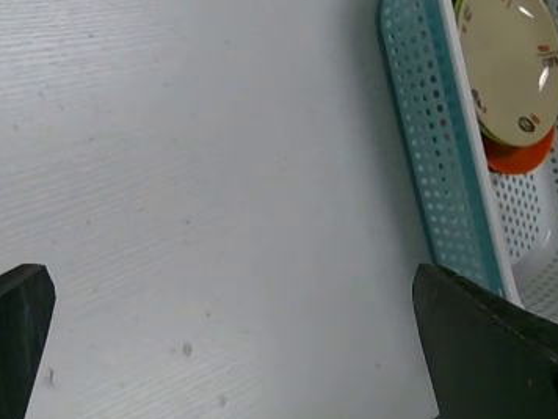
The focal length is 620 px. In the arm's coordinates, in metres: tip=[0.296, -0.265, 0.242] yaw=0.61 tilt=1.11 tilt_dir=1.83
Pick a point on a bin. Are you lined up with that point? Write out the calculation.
Bin: pixel (422, 123)
Going straight down, the gripper lands at: (6, 279)
Offset right in the picture ≈ 0.308 m
Offset up in the picture ≈ 0.123 m
Picture right, in the arm's axes = (cos(yaw), sin(yaw)) = (cos(0.61), sin(0.61)) = (0.820, 0.573)
Picture up, in the arm's axes = (-sin(yaw), cos(yaw)) = (-0.573, 0.820)
Move = offset right * picture right + offset up * picture up = 0.308 * (0.820, 0.573) + 0.123 * (-0.573, 0.820) = (0.182, 0.277) m
New position = tip + move = (0.296, -0.265) + (0.182, 0.277) = (0.478, 0.012) m
Length of the move = sqrt(0.182^2 + 0.277^2) = 0.331 m
Lined up (within 0.02 m)? 0.331 >= 0.02, so no
